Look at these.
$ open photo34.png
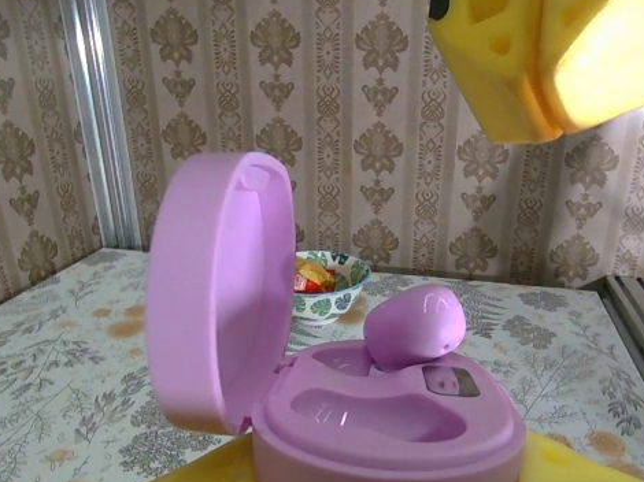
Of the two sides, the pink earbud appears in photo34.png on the right.
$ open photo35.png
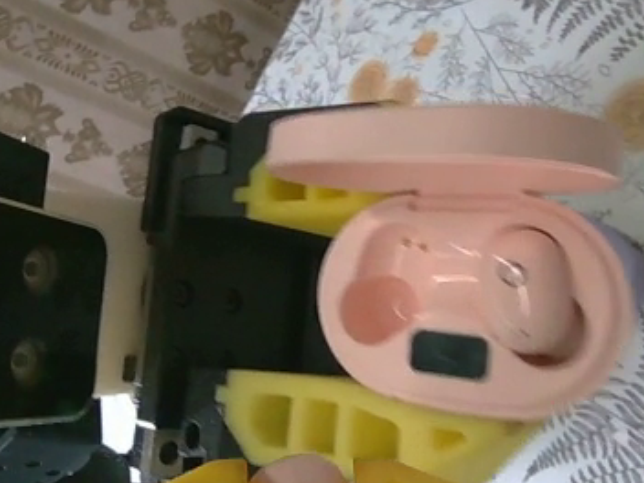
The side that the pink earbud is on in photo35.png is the right.
